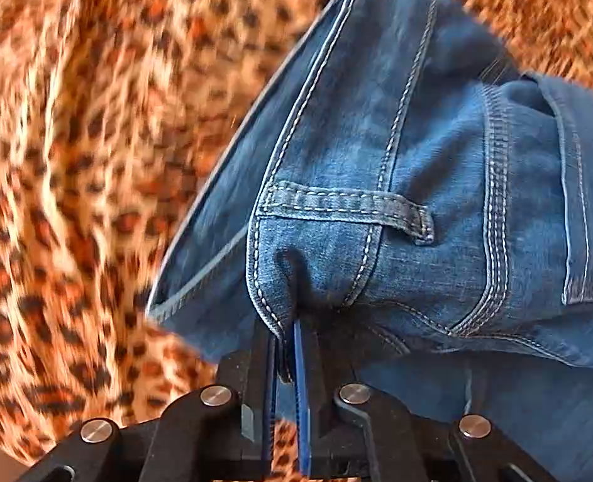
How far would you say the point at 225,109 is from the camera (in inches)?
6.88

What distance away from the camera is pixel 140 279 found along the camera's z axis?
0.564 feet

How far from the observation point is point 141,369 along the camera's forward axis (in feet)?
0.570

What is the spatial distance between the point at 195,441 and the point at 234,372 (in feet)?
0.088

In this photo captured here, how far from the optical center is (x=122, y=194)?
0.552 ft

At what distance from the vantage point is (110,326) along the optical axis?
170mm

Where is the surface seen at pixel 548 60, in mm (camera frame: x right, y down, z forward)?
(187, -129, 217)

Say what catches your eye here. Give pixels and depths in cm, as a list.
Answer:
- leopard-print bed (49, 89): 15.8 cm

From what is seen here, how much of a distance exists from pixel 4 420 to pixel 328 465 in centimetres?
20.6

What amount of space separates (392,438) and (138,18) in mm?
209

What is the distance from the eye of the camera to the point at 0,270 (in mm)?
158

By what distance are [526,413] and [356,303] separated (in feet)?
0.452

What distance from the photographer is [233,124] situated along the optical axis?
17.6cm

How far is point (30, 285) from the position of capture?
0.161m

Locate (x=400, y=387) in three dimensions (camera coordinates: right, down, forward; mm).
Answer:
(46, 65, 159)
